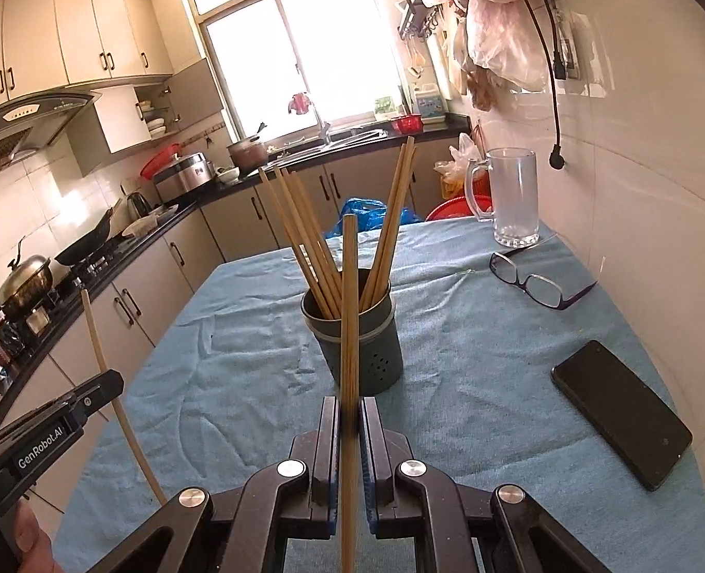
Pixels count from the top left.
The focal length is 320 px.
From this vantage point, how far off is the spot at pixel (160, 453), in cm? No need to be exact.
28 centimetres
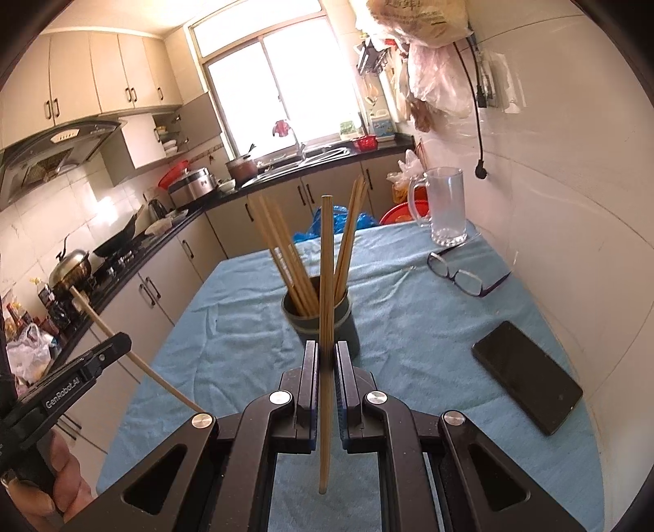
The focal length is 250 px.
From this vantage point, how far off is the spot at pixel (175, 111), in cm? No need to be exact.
154 centimetres
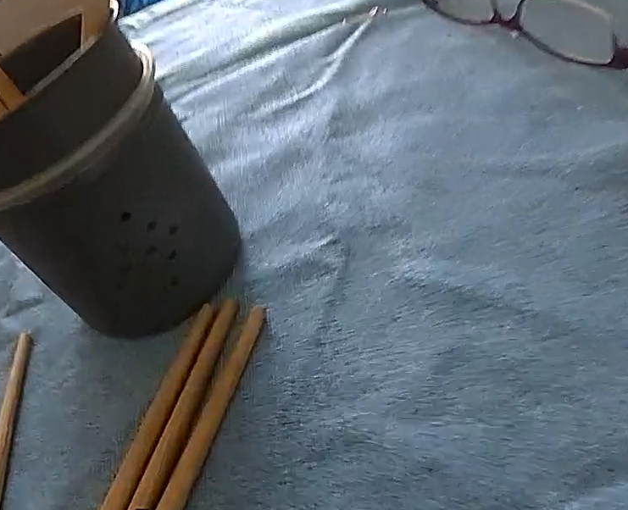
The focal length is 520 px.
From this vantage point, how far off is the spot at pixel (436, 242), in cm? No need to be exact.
18 centimetres
